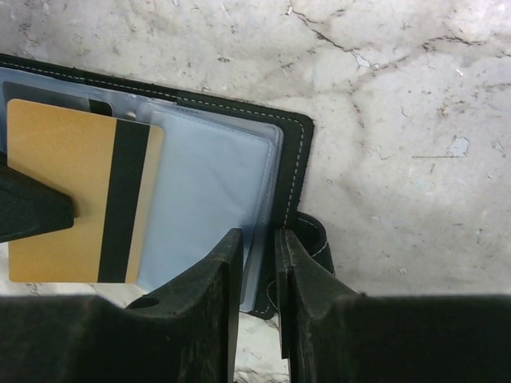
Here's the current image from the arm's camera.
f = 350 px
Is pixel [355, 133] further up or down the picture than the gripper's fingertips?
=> Up
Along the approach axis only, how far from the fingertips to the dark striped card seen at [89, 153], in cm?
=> 2.1 cm
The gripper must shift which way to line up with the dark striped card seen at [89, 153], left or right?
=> Left
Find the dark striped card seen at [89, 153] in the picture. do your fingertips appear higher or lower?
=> Lower
